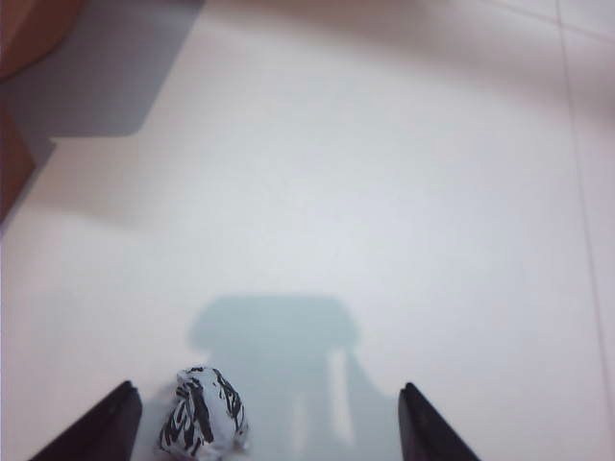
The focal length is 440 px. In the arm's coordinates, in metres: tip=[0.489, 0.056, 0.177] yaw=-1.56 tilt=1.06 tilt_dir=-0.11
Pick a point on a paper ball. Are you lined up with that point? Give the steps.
Paper ball: pixel (203, 414)
Where the gripper would land if lowered straight down: (238, 432)
Offset right in the image ~ -0.017 m
Offset up in the image ~ 0.006 m
Image right, in the arm's axes = (cos(yaw), sin(yaw)) = (cos(-1.56), sin(-1.56)) = (0.011, -1.000)
Image up, in the arm's axes = (-sin(yaw), cos(yaw)) = (1.000, 0.011)
Move = offset right * image right + offset up * image up = -0.017 * (0.011, -1.000) + 0.006 * (1.000, 0.011) = (0.006, 0.017) m
New position = tip + move = (0.489, 0.056) + (0.006, 0.017) = (0.495, 0.073) m
Distance to move = sqrt(0.006**2 + 0.017**2) = 0.018 m
Lined up (within 0.02 m)? 0.018 < 0.02, so yes
